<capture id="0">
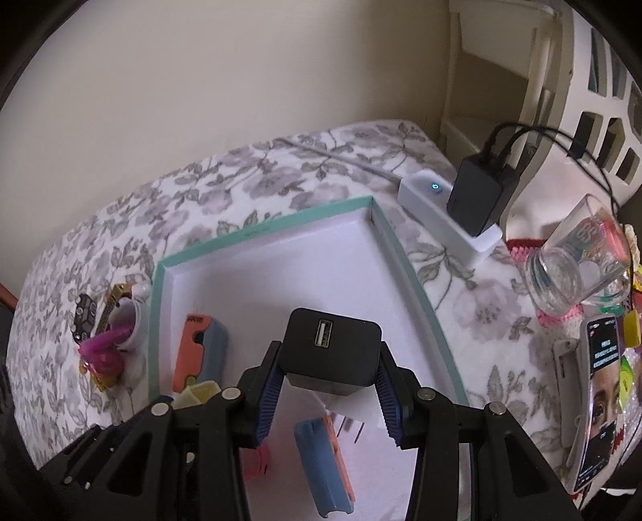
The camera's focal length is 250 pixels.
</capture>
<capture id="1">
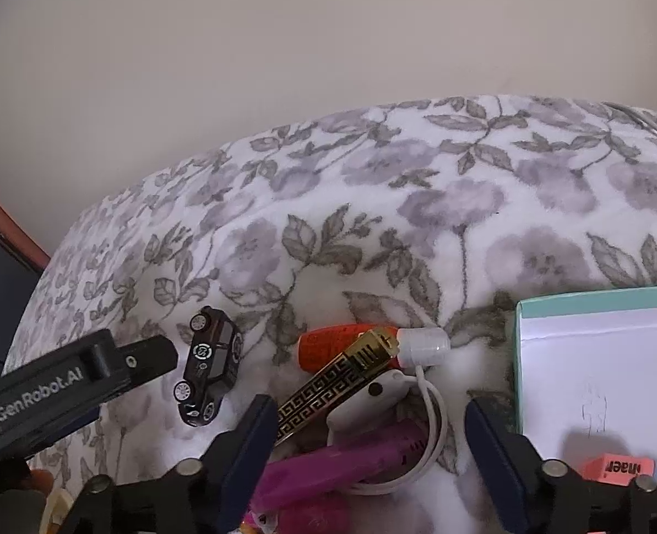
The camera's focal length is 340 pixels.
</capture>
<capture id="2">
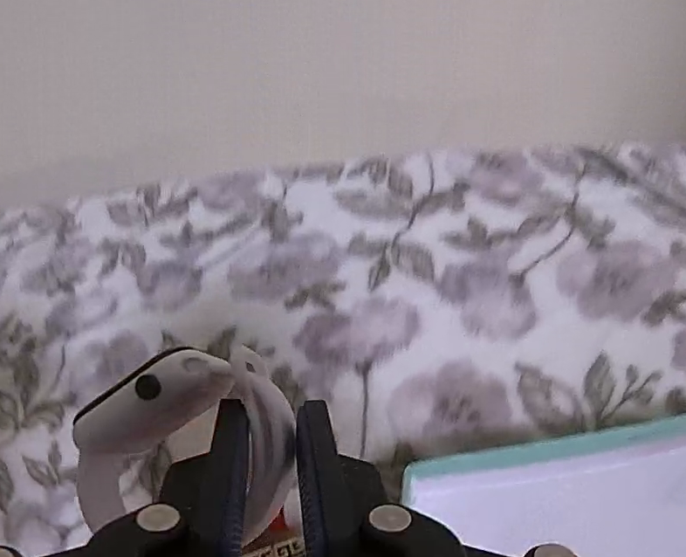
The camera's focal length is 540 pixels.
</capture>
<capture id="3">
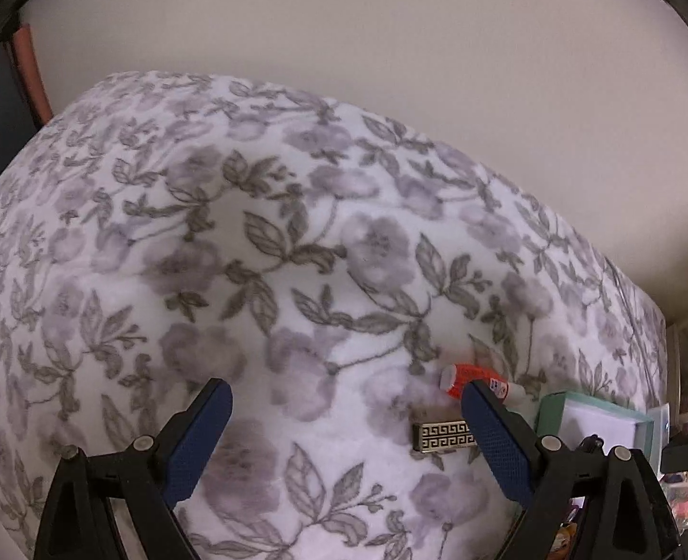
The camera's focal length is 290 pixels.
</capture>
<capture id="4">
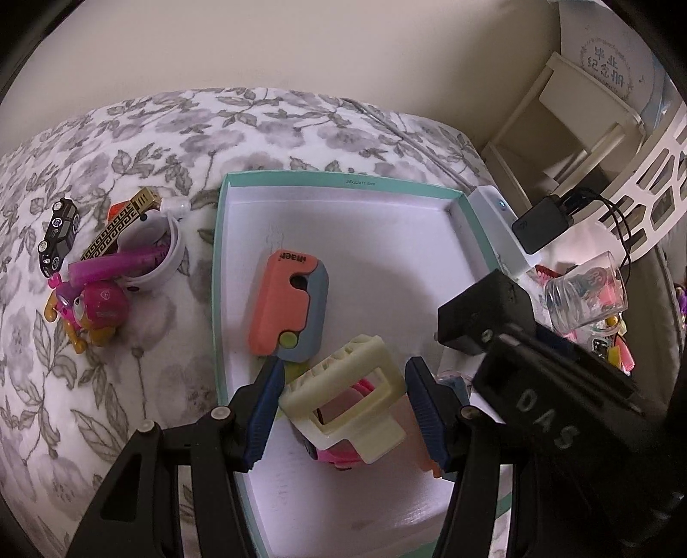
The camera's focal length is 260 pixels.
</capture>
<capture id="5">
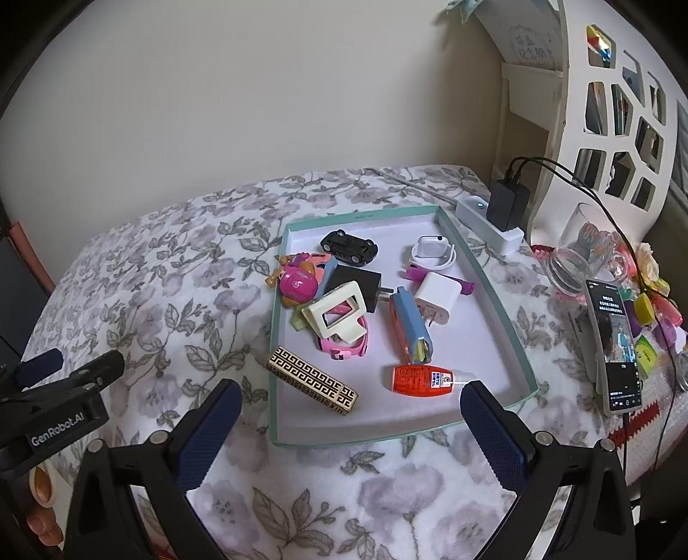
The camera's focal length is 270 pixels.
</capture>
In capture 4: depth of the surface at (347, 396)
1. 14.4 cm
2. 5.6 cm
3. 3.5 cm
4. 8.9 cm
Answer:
1
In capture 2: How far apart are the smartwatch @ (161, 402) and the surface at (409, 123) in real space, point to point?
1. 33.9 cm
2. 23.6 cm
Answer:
1
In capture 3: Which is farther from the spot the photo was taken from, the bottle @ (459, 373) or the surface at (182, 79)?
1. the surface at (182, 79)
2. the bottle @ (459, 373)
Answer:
1
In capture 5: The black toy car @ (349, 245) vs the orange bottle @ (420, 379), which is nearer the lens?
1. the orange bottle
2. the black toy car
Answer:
1
